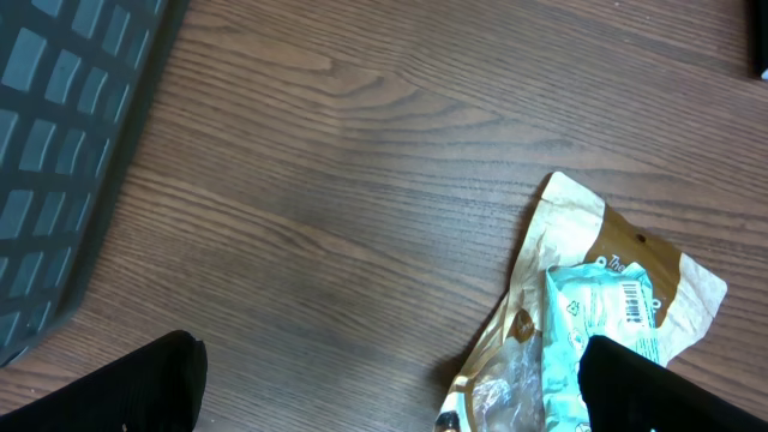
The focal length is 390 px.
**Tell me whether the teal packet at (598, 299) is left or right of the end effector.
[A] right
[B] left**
A

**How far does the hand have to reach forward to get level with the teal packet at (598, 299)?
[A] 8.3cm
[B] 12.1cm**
B

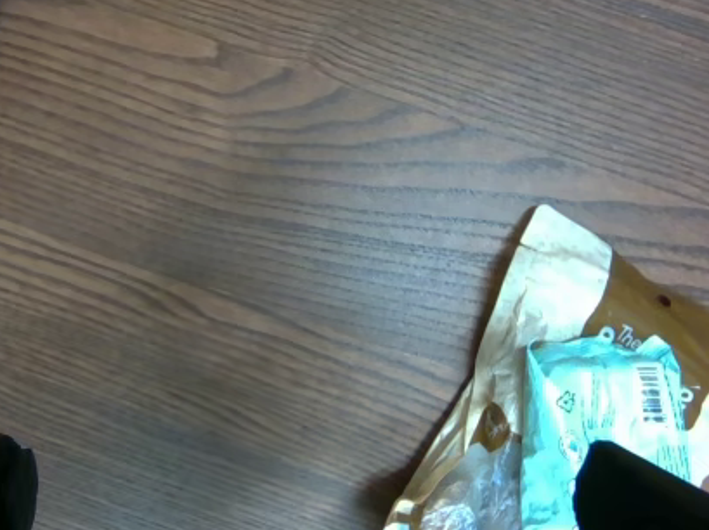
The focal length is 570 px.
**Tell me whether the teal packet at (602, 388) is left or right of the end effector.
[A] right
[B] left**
A

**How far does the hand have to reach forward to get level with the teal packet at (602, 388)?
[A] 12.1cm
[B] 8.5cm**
A

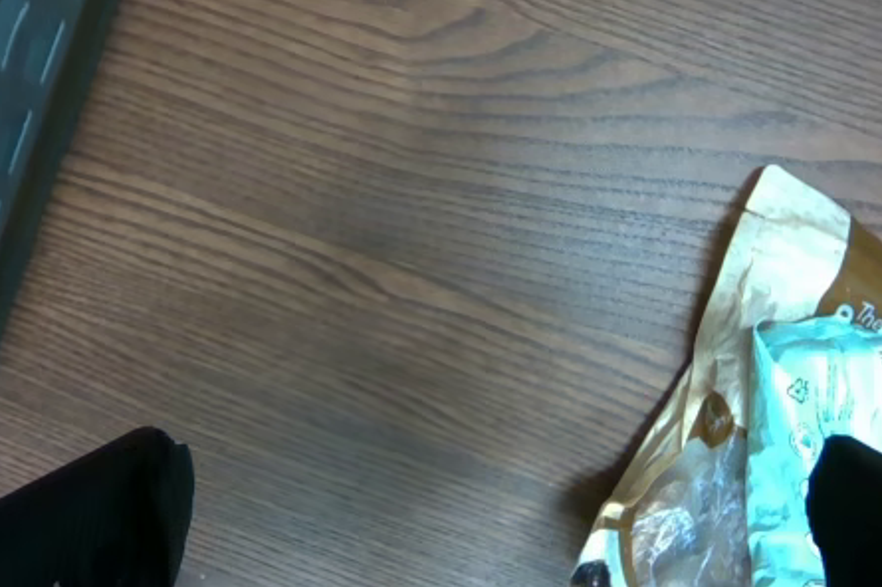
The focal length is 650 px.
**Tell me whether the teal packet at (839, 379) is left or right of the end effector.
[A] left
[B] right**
B

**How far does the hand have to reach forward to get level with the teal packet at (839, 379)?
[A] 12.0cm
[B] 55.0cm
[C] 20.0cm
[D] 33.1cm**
A

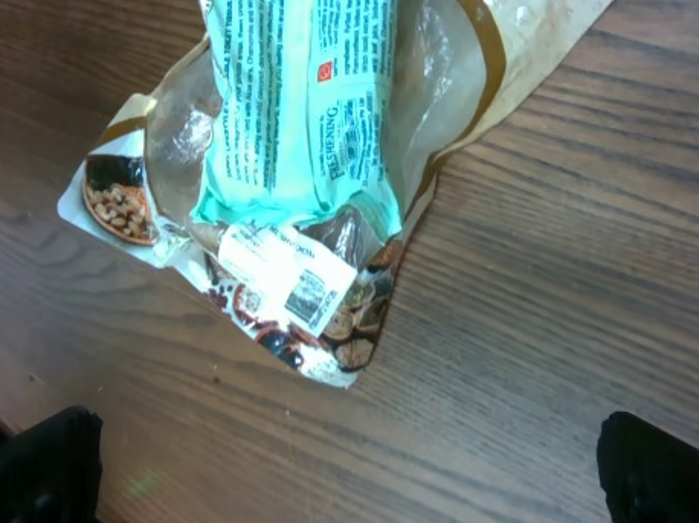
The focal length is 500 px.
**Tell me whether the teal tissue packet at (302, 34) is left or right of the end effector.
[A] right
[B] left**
B

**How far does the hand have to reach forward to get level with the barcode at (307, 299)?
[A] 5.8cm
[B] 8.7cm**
B

